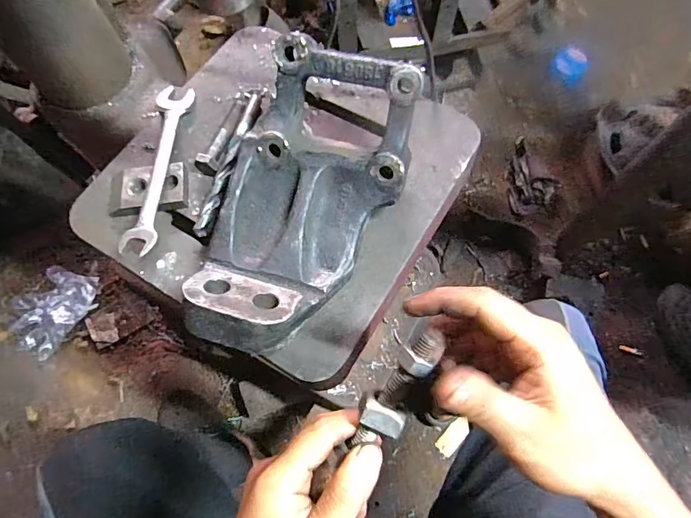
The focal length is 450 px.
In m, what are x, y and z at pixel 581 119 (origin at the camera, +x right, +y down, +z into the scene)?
(0.631, -0.372, 1.179)

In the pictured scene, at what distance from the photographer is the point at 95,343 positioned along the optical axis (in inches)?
42.24

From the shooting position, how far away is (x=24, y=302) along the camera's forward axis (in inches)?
44.28

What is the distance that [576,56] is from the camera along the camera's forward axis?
1.298 m

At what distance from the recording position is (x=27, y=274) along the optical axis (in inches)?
45.28

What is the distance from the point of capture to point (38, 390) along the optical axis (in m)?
1.044

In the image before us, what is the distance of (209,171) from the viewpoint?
43.0cm

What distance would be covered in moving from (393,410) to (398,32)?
146.4 cm

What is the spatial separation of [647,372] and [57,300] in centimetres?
141.5

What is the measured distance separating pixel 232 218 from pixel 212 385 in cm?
74.6

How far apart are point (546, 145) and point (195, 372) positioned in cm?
111.0

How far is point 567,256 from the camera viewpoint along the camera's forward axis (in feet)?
3.649

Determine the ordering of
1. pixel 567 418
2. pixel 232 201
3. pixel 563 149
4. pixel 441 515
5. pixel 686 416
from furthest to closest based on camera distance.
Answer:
pixel 563 149, pixel 686 416, pixel 441 515, pixel 232 201, pixel 567 418

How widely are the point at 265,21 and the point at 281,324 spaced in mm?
1025

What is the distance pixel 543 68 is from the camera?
1304mm

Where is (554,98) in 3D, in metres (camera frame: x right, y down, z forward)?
(0.625, -0.479, 1.322)

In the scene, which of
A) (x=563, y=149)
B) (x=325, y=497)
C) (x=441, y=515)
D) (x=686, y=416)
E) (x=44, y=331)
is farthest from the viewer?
(x=563, y=149)

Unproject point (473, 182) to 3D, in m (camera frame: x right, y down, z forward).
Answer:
(0.344, -0.205, 1.189)

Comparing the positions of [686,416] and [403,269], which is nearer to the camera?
[403,269]

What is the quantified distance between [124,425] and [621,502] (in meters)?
0.504

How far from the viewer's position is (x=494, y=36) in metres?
1.241

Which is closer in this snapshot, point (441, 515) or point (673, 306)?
point (441, 515)

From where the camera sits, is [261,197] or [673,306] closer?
[261,197]
